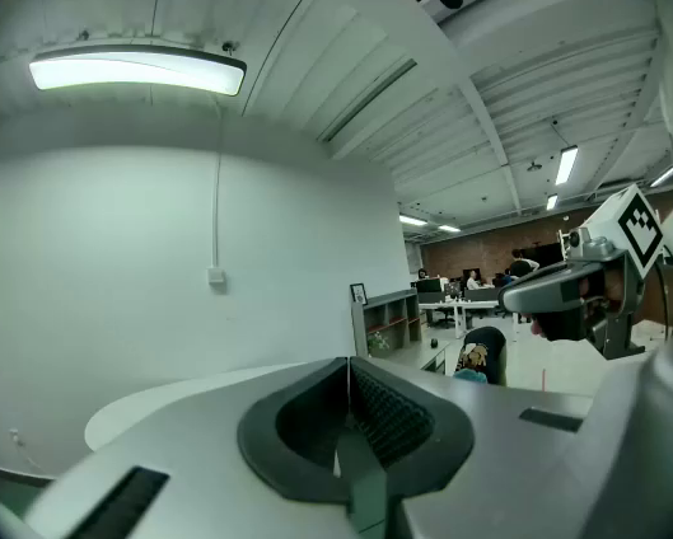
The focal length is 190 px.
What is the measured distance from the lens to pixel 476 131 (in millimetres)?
1471

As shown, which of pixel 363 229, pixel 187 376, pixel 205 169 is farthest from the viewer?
pixel 363 229

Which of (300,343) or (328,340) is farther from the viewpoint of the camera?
(328,340)

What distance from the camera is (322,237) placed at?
150.4 centimetres

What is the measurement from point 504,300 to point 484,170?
131.78 inches

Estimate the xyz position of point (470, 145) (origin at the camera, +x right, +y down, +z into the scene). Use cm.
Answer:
(156.1, -147.9, 172.9)

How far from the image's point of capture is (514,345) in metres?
2.500

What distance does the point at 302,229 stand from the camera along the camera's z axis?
1.402 meters

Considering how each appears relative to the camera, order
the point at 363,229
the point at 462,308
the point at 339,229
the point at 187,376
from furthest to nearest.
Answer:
the point at 462,308 > the point at 363,229 > the point at 339,229 > the point at 187,376

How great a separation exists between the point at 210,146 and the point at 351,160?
1.324m

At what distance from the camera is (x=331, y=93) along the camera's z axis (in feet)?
3.828

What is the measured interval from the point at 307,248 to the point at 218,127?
3.633 ft

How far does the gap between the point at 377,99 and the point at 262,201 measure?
1.204m

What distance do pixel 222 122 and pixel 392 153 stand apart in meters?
1.747

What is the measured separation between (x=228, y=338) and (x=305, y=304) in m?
0.555

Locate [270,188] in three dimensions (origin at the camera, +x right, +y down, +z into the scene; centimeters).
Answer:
(-47.5, -57.4, 127.9)

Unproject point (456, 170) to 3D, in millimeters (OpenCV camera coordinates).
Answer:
(1742, -1460, 2334)

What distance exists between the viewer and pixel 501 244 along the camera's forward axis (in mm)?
4431

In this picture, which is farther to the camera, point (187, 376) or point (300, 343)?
point (300, 343)

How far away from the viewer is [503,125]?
4.354 feet

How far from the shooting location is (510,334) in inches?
115.13

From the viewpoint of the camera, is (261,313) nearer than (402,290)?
Yes

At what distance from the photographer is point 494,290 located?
2912mm
